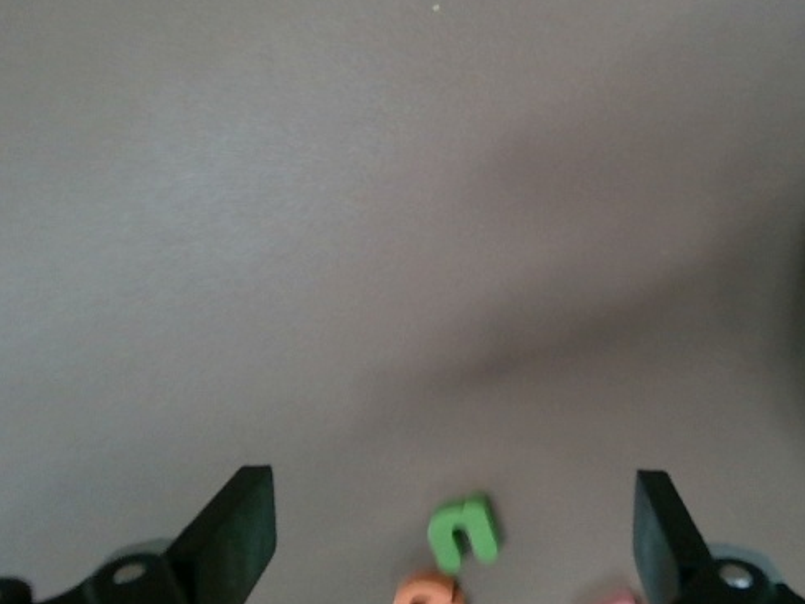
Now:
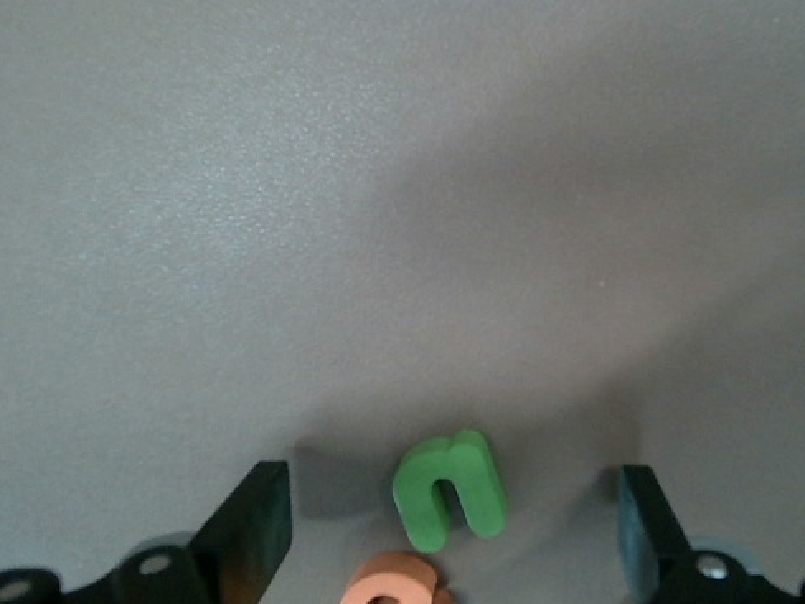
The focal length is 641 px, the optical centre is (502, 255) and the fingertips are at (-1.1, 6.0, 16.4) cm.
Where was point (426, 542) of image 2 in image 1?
[448, 566]
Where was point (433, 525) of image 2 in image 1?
[452, 555]
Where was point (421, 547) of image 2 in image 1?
[445, 568]
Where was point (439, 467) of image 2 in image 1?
[457, 518]
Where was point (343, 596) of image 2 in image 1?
[395, 598]
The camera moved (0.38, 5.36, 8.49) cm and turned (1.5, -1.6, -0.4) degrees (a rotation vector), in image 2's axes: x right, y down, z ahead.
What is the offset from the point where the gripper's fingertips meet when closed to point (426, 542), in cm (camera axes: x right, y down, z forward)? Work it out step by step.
Match in image 1: (448, 566)
Lens distortion: small
With the camera's turn undone = (448, 566) rotated by (-1.5, 1.6, 0.4) degrees = (463, 586)
Parallax in y = 586 - 542 = 44 px
Pixels from centre = 586 - 255 = 331 px
Depth = (focal length * move down - pixels from centre * move ahead) / parallax = (641 * 5.36 - 331 * 8.49) / 44 = (3435.76 - 2810.19) / 44 = 625.57 / 44 = 14.2 cm
Right of the camera = (x - centre x) * depth / focal length = (426 - 502) * 14.2 / 641 = -1.7 cm
Down from the camera = (y - centre y) * depth / focal length = (542 - 255) * 14.2 / 641 = 6.4 cm
Offset = (right, down, depth) - fingertips = (-1.7, 6.4, 14.2) - (-1.1, 6.0, 16.4) = (-0.6, 0.4, -2.2) cm
Would closing now pinch that exact spot? yes
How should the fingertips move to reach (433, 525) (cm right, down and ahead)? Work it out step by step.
Match in image 1: (452, 555)
Lens distortion: small
With the camera's turn undone = (452, 555) rotated by (-1.5, 1.6, 0.4) degrees = (467, 575)
Parallax in y = 575 - 525 = 50 px
Pixels from centre = 575 - 255 = 320 px
Depth = (focal length * move down - pixels from centre * move ahead) / parallax = (641 * 5.36 - 320 * 8.49) / 50 = (3435.76 - 2716.8) / 50 = 718.96 / 50 = 14.4 cm
Right of the camera = (x - centre x) * depth / focal length = (433 - 502) * 14.4 / 641 = -1.6 cm
Down from the camera = (y - centre y) * depth / focal length = (525 - 255) * 14.4 / 641 = 6.1 cm
Offset = (right, down, depth) - fingertips = (-1.6, 6.1, 14.4) - (-1.1, 6.0, 16.4) = (-0.5, 0.1, -2.0) cm
Would closing now pinch that exact spot? yes
